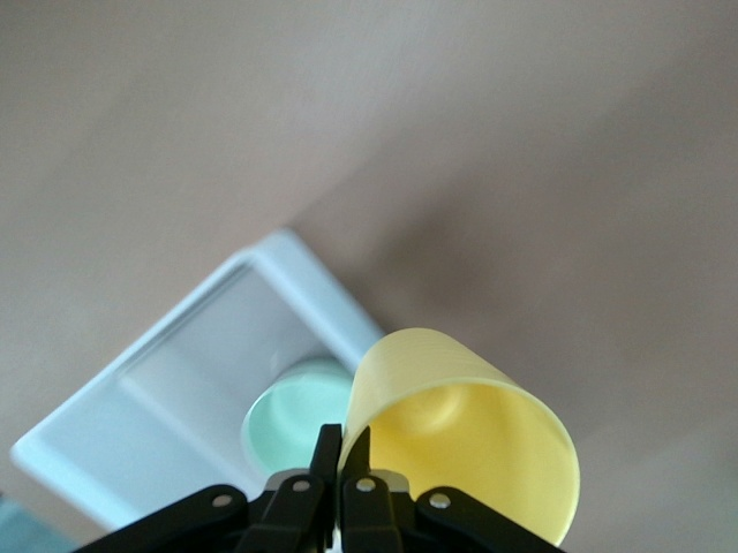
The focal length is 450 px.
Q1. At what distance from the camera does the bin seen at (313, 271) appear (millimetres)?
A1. I'd say 370 mm.

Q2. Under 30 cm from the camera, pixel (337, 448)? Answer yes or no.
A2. yes

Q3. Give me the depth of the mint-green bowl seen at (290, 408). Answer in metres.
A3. 0.409 m from the camera.

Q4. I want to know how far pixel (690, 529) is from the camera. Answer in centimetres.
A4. 47.1 cm or so.

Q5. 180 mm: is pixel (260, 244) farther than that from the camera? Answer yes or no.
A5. yes

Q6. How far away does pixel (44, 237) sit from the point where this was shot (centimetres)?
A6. Its depth is about 36.4 cm.

